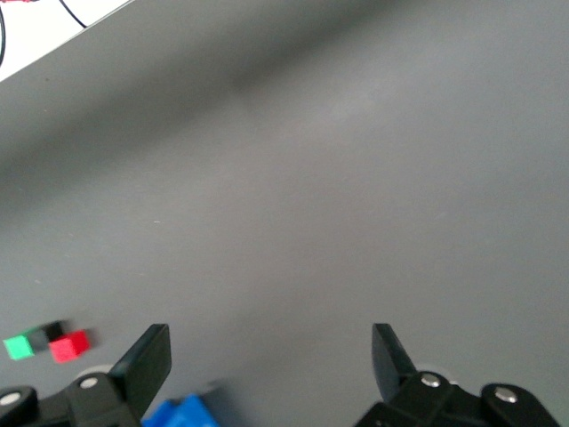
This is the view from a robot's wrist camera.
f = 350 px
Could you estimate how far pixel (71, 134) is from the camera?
21.4 in
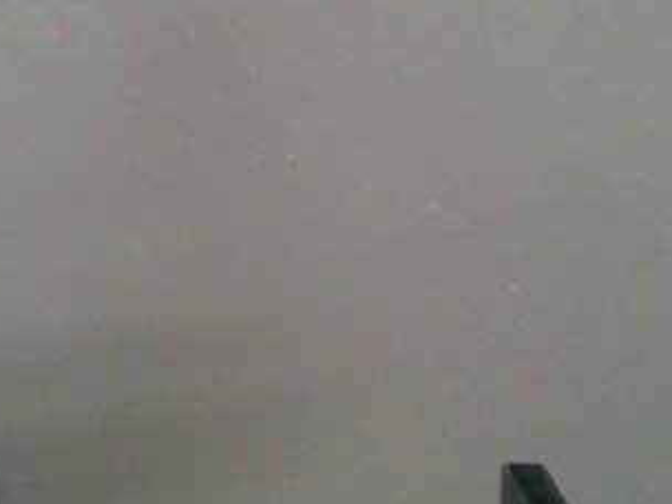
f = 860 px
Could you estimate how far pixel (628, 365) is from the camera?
26.4 in
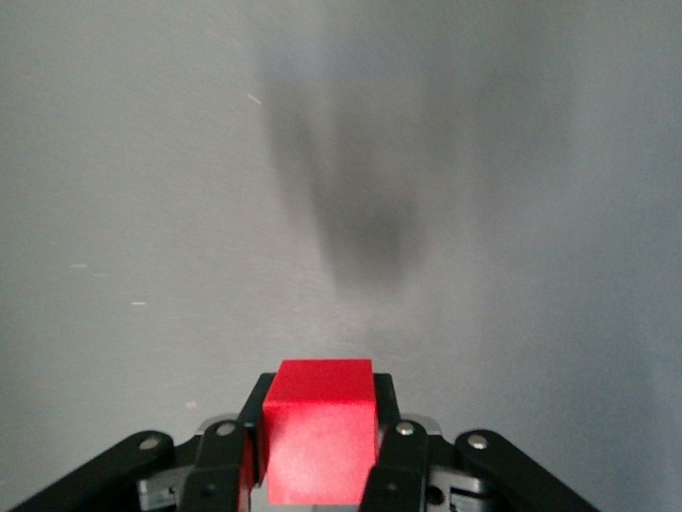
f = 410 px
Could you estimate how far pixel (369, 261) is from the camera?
8.4 in
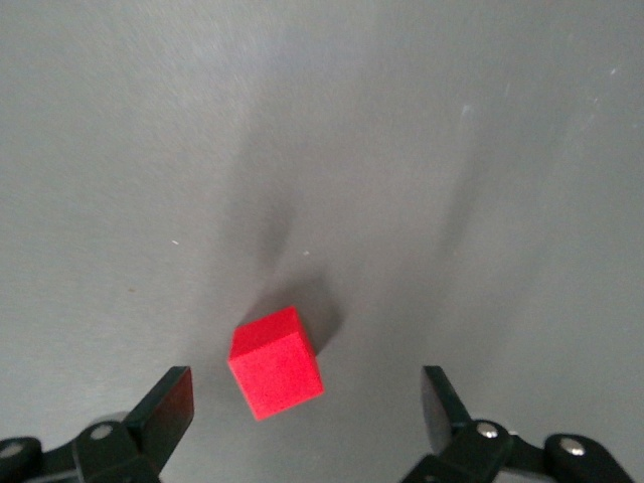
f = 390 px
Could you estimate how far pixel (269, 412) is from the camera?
6.8 in
